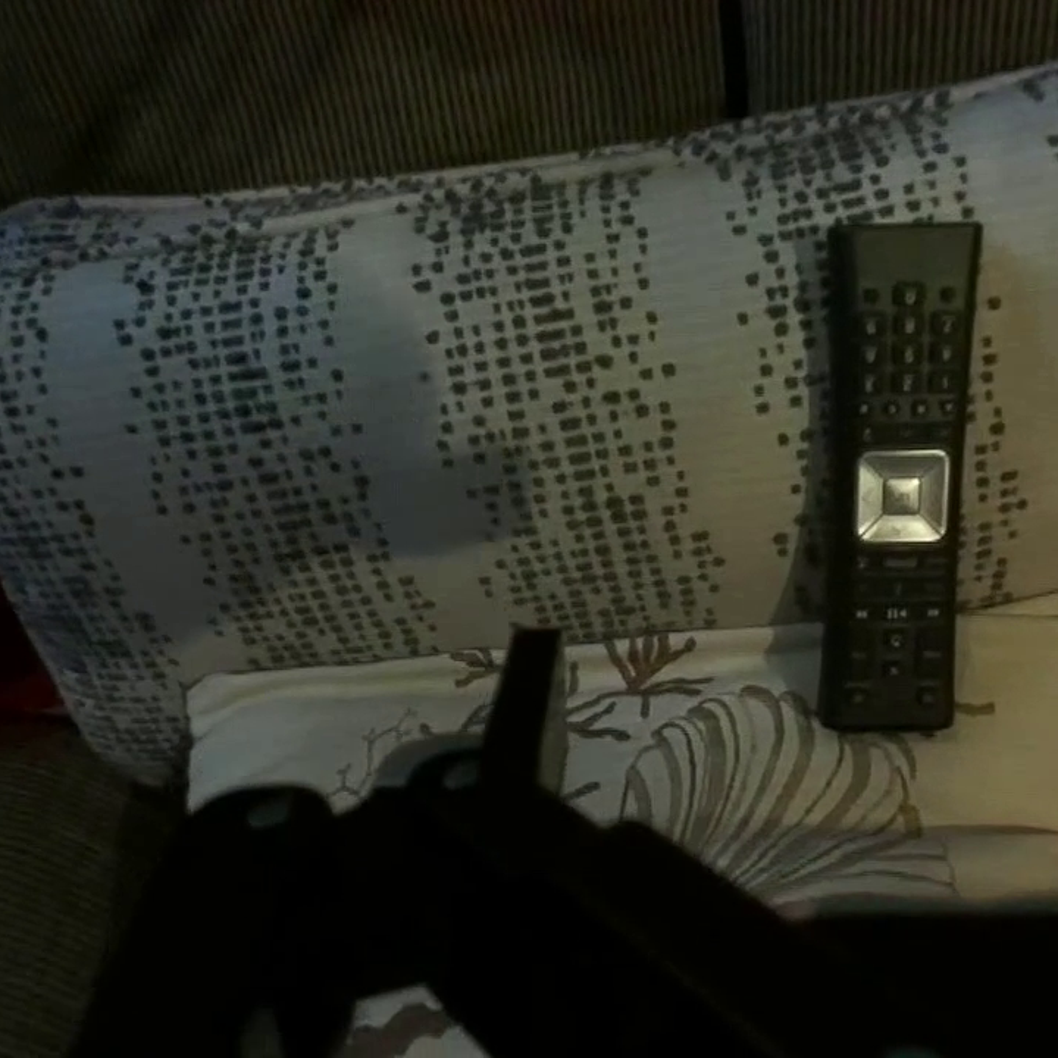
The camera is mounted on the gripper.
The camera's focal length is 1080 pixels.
Q: How long is the remote control located at x=901, y=426 in actual size?
a) 297 millimeters
b) 117 millimeters
c) 187 millimeters
d) 472 millimeters
A: c
Q: Quick check: width of the remote control located at x=901, y=426?
a) 31 millimeters
b) 47 millimeters
A: b
Q: distance from the speckled cushion located at x=591, y=398 to the remote control located at x=901, y=426?
a) 265 millimeters
b) 173 millimeters
c) 113 millimeters
A: c
